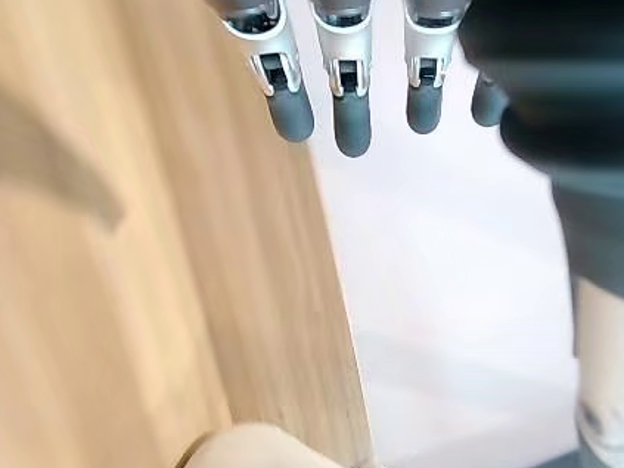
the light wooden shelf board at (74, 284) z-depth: 137 mm.
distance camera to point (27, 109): 126 mm.
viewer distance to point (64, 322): 133 mm.
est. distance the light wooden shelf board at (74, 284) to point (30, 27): 70 mm.
